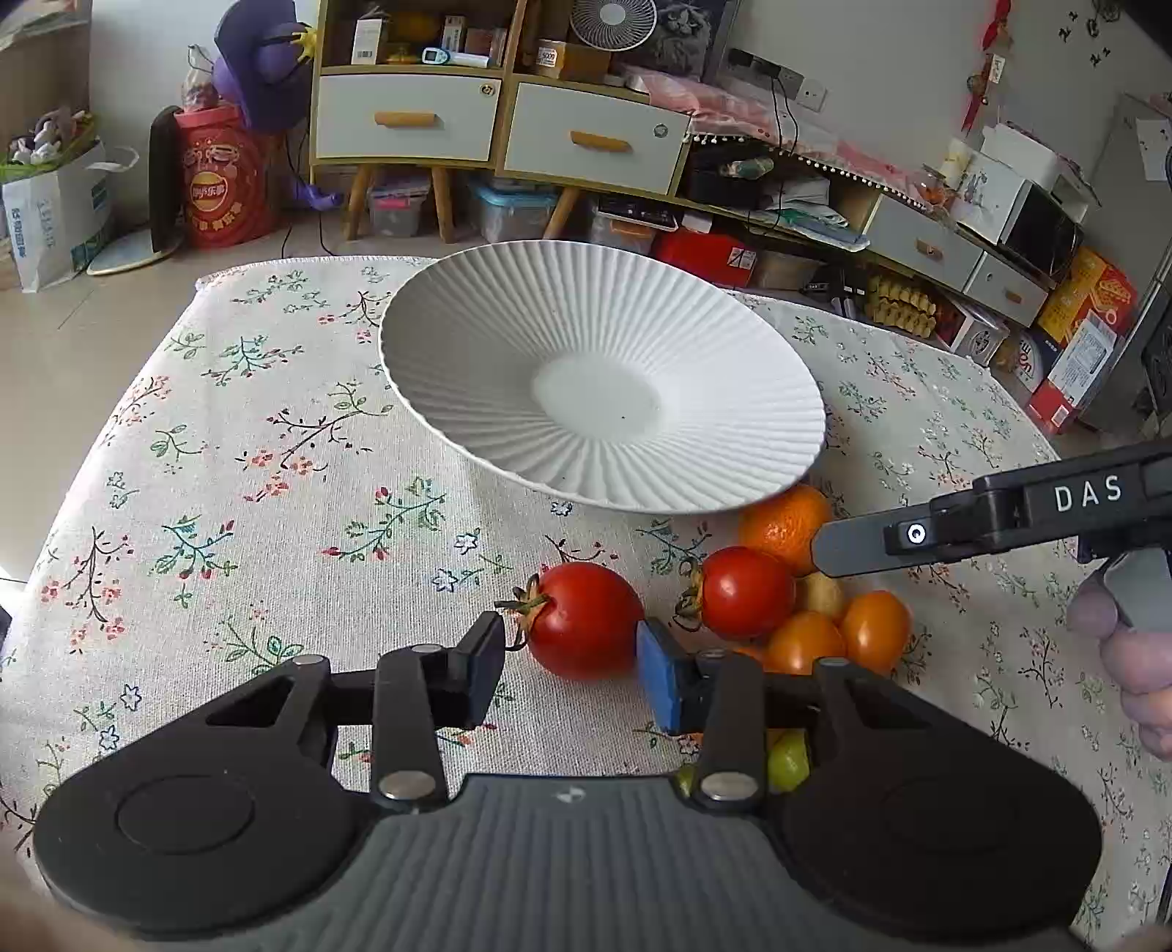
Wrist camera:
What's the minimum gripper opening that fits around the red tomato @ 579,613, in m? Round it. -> 0.04
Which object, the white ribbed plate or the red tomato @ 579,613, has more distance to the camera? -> white ribbed plate
